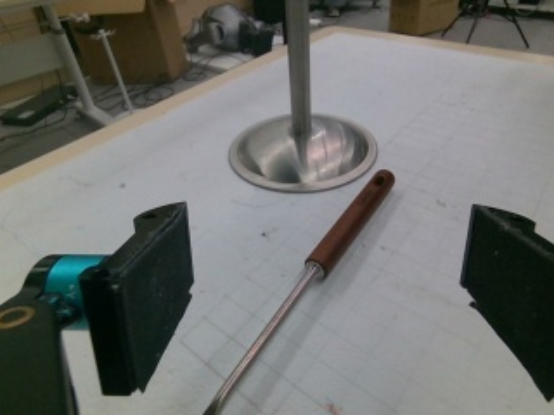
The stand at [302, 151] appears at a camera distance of 367 millimeters.
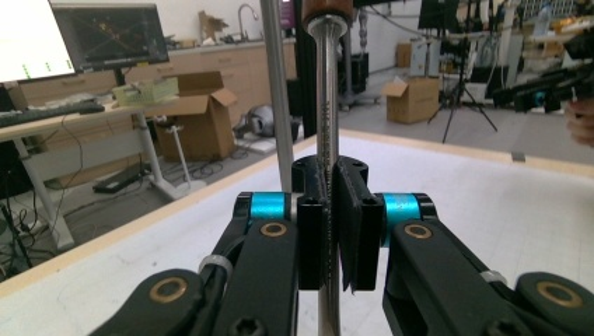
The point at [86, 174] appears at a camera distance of 2237 millimeters.
